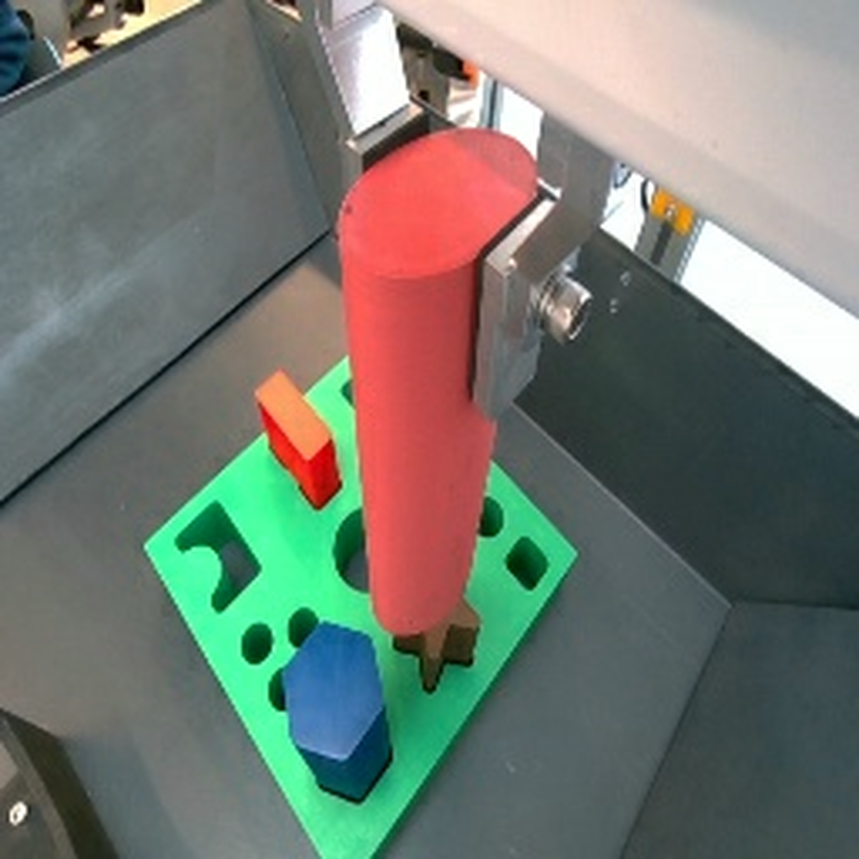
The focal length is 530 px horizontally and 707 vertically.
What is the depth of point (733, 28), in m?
0.062
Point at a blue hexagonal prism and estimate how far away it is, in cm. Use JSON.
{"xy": [333, 686], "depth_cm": 24.9}
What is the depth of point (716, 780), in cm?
34.2
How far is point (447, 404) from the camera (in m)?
0.139
